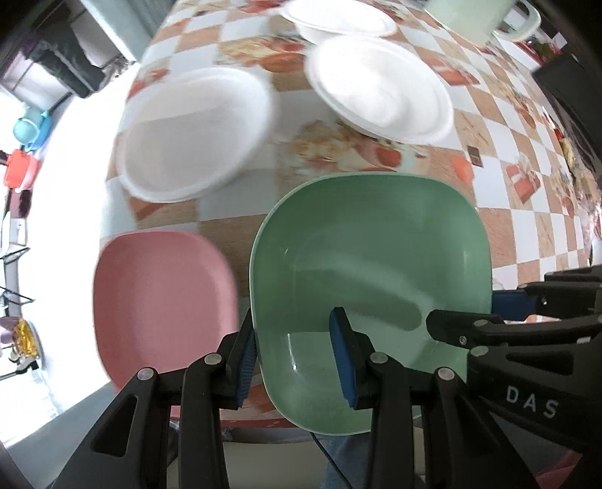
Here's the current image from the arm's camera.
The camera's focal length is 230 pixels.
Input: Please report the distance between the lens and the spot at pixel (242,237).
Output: 192 millimetres
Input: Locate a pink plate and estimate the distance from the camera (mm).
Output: (161,301), 187 millimetres
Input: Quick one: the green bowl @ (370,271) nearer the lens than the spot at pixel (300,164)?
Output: Yep
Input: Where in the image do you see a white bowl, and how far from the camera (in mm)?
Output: (195,131), 191 millimetres
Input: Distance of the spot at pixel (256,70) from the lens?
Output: 201 millimetres
